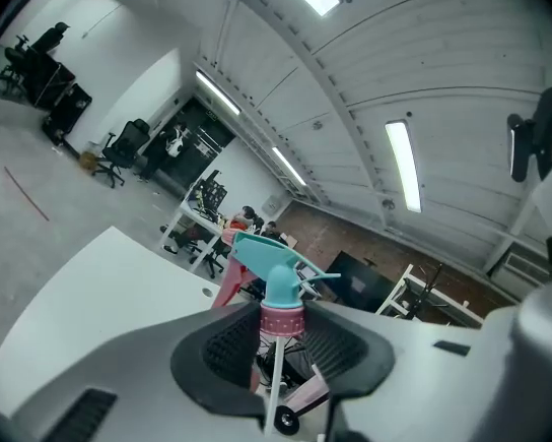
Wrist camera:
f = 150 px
estimated depth of the spot at pixel (254, 175) (m): 4.92
depth to the pink collar (m): 0.09
the spot at pixel (177, 295) camera depth (m): 0.51
